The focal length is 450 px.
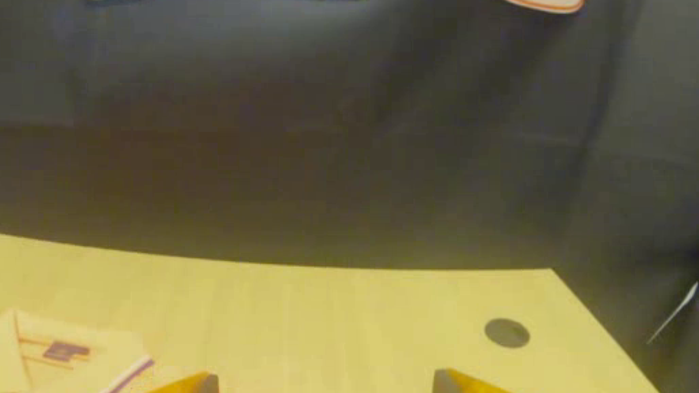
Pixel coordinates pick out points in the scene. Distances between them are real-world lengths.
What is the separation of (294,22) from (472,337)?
0.416 m

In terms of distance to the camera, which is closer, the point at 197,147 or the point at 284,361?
the point at 284,361

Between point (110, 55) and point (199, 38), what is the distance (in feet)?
0.352

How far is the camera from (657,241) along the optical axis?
0.564 metres

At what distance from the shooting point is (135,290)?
420 millimetres

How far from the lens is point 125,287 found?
42.2 centimetres

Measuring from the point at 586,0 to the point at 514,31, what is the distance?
0.409 feet

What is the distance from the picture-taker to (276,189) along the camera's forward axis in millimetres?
493

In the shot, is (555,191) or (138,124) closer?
(138,124)

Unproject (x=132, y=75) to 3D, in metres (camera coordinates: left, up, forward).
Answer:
(0.239, 0.153, 0.424)

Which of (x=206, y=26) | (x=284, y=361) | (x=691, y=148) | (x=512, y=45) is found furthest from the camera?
(x=691, y=148)

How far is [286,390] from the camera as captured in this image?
1.075 ft

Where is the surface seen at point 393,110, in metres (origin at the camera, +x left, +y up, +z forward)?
(-0.050, 0.108, 0.475)

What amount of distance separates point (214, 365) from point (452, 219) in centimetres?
34.1

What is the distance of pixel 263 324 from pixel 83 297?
0.653 feet

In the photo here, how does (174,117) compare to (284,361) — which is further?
(174,117)

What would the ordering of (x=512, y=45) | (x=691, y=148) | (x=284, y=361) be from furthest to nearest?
(x=691, y=148)
(x=512, y=45)
(x=284, y=361)

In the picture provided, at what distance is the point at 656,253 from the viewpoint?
571mm

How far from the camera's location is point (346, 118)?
47.2 cm

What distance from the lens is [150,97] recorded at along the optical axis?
1.429 feet

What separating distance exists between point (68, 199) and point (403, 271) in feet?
1.419

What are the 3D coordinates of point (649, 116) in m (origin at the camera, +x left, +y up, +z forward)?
(-0.425, 0.126, 0.500)

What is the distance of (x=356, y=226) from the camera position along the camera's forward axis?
0.523m
